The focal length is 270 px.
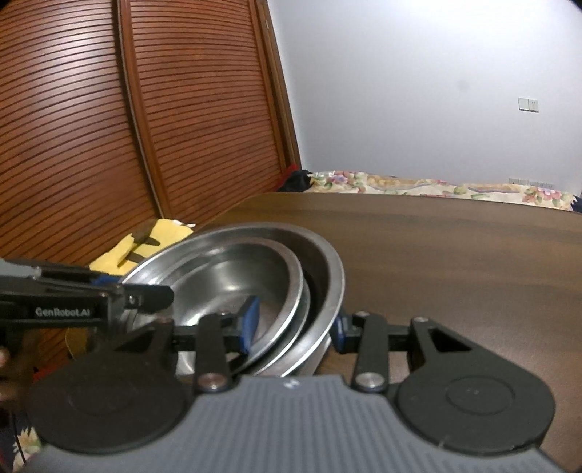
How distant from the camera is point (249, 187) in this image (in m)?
1.186

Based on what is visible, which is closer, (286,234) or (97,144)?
(286,234)

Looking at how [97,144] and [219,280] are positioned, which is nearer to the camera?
[219,280]

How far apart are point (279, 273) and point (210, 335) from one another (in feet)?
0.338

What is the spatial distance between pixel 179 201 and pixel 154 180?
0.129 metres

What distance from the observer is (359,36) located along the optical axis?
1.613m

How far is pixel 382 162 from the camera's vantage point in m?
2.047

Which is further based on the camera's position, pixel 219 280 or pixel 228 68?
pixel 228 68

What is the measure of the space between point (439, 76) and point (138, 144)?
1.922 m

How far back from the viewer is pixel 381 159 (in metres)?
2.041

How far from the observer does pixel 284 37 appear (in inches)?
75.16

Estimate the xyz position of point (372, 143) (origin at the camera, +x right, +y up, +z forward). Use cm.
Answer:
(64.8, 75.9, 202.1)

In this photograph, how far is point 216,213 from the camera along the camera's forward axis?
104.0 centimetres

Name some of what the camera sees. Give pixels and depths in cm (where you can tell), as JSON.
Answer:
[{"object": "outer bowl", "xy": [327, 277]}, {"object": "inner bowl", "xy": [233, 277], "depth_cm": 21.0}]

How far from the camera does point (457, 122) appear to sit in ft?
5.111

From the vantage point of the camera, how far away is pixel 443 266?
0.822 ft

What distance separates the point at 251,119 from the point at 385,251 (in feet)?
3.418

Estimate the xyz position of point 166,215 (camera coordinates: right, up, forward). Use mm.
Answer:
(-423, 76, 837)
